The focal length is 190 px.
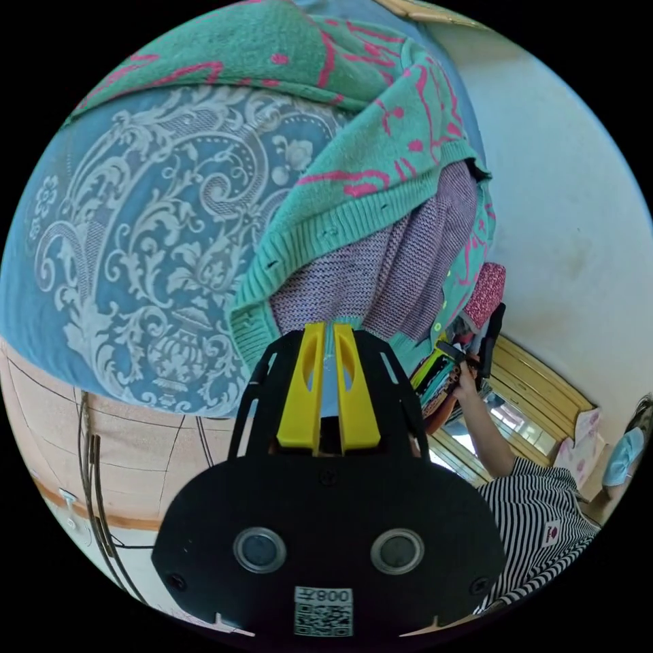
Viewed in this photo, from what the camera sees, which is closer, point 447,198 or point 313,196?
point 313,196

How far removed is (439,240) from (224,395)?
0.516 metres

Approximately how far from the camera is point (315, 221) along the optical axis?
0.695 feet

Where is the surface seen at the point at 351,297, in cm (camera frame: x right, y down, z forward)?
(3.7, -5.7, 31.0)

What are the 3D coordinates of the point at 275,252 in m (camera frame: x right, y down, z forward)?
(-0.058, -0.085, 0.191)

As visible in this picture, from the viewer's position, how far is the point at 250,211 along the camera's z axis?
18.2cm

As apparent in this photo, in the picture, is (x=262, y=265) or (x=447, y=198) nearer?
(x=262, y=265)

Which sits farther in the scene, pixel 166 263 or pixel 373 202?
pixel 373 202

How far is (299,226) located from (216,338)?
0.582ft

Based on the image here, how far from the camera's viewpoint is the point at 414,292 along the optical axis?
39.3cm

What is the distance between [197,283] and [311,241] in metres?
0.147

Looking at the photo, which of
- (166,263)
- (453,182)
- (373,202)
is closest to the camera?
(166,263)

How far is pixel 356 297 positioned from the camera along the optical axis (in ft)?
1.028

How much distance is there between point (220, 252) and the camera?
186 mm

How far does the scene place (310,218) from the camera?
0.205 meters

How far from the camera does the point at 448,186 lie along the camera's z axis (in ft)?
1.073

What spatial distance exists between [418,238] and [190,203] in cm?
37.1

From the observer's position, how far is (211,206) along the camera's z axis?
153mm

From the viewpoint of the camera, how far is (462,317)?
2.779 feet

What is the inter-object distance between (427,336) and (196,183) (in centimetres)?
70.7

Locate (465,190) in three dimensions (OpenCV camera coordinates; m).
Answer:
(0.362, -0.376, 0.341)

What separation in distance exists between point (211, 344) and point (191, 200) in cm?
17.9

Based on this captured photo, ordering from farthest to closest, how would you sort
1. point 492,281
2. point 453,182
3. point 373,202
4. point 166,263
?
point 492,281
point 453,182
point 373,202
point 166,263
